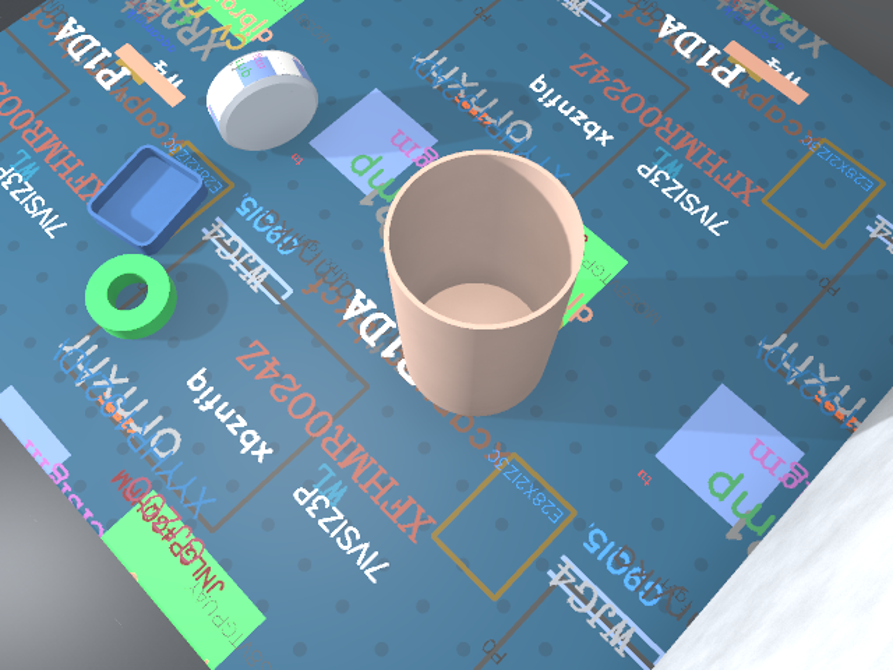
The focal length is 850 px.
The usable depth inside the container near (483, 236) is 18 centimeters.
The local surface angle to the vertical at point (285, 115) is 0 deg.
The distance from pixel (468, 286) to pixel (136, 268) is 26 centimeters.
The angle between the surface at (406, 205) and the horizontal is 90 deg.
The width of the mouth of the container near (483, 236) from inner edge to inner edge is 11 centimeters.
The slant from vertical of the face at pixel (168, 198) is 90 deg.
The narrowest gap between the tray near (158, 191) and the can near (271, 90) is 3 centimeters.
